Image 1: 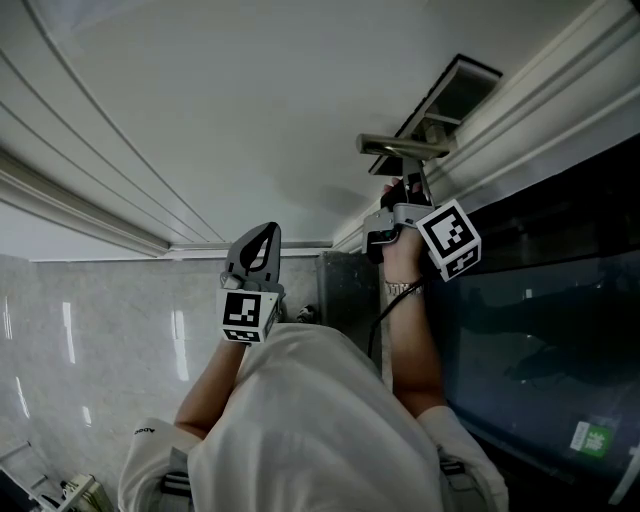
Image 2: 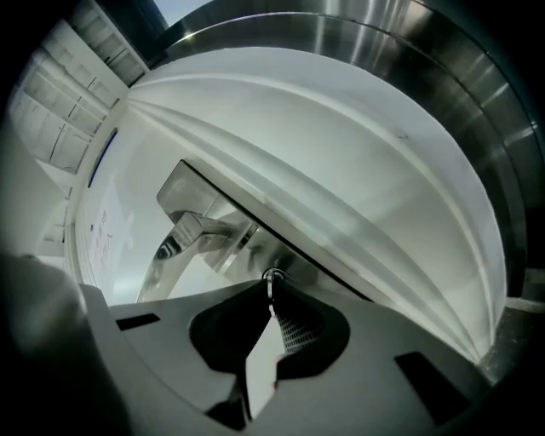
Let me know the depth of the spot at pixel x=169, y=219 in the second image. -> Estimated at 0.147 m.
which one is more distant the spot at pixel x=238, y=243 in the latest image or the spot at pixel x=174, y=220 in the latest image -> The spot at pixel x=174, y=220 in the latest image is further away.
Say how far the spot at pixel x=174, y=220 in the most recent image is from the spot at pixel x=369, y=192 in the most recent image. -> Best guess: 0.204 m.
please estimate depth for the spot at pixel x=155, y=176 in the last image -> 0.162 m.
